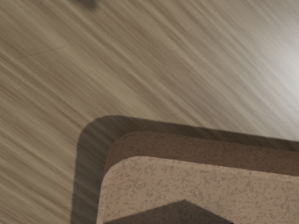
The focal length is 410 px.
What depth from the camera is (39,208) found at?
0.25 m

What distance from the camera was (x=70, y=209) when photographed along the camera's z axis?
24.8cm

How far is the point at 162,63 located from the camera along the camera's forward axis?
211 mm

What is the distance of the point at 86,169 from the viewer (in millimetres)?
237

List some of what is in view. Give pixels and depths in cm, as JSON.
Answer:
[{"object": "tray", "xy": [187, 201], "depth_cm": 24.3}]

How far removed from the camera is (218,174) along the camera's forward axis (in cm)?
23.5

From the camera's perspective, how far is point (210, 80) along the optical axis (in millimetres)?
215

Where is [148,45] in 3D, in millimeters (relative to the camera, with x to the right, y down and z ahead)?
(0, -33, 208)

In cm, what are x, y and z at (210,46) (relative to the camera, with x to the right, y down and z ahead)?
(3.1, -3.3, 20.8)

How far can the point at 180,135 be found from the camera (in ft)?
0.75

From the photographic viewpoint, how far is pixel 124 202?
243mm
